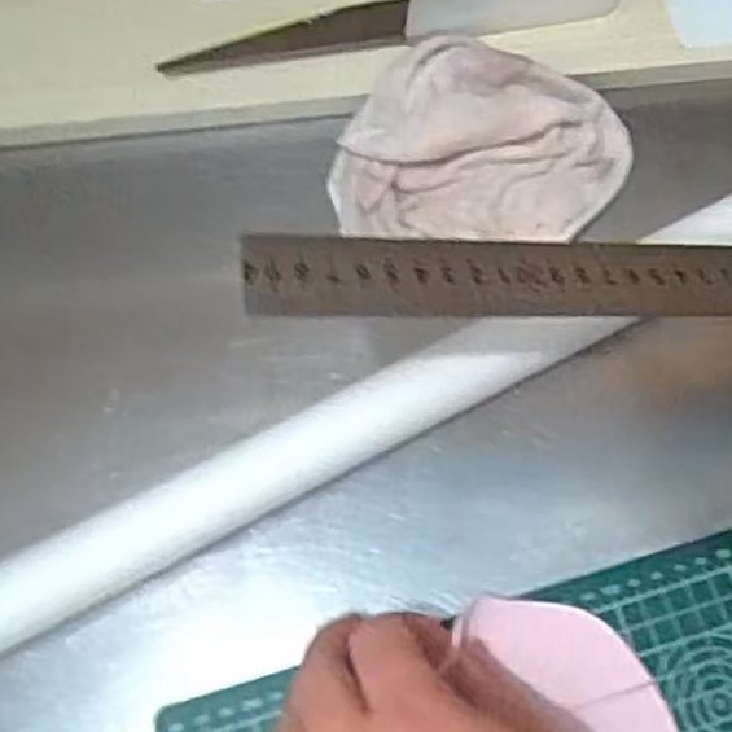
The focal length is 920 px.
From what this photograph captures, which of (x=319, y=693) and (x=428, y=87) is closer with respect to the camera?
(x=319, y=693)

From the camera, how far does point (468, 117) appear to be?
44.2 centimetres

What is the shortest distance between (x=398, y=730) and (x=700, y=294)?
176 mm

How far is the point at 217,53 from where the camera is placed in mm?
484

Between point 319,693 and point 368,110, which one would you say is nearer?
point 319,693

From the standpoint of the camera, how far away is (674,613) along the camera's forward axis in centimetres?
38.4

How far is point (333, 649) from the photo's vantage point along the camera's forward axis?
36.0 centimetres

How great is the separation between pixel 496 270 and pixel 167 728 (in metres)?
0.222

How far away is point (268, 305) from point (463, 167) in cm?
19.7

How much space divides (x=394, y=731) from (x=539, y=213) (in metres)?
0.245

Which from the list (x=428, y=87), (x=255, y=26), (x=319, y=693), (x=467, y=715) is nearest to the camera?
(x=467, y=715)

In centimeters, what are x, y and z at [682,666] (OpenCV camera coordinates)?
(12.5, 11.7, 37.7)

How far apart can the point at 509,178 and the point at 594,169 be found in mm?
45

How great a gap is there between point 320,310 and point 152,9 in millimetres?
300

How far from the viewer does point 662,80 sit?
1.572 feet

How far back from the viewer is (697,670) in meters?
0.376

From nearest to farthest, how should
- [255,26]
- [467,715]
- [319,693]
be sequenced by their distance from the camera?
[467,715]
[319,693]
[255,26]

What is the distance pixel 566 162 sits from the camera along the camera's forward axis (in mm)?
450

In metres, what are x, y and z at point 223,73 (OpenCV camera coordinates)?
(-0.077, -0.158, 0.482)

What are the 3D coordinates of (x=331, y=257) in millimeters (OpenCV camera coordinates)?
(-12, -37, 305)

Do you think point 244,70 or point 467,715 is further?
point 244,70

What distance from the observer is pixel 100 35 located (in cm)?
49.7

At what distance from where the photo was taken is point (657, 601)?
1.268ft
